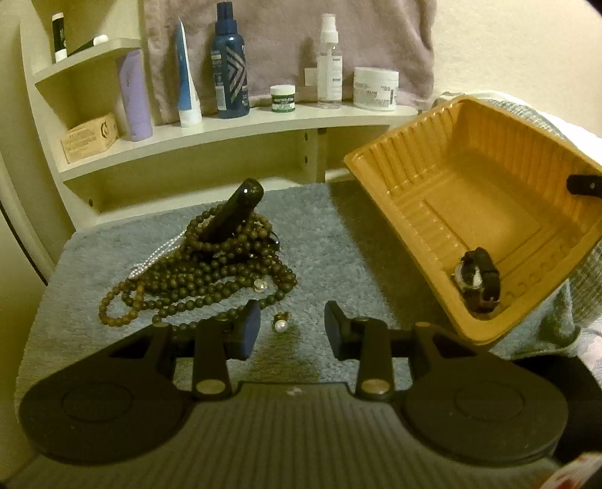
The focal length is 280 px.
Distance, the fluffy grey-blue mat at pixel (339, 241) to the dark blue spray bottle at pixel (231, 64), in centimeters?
23.4
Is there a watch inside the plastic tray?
Yes, a watch with a dark strap is lying in the tray.
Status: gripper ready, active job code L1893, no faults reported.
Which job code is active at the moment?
The active job code is L1893.
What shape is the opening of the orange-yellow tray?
It is roughly rectangular with rounded corners.
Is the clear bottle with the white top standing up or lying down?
standing upright
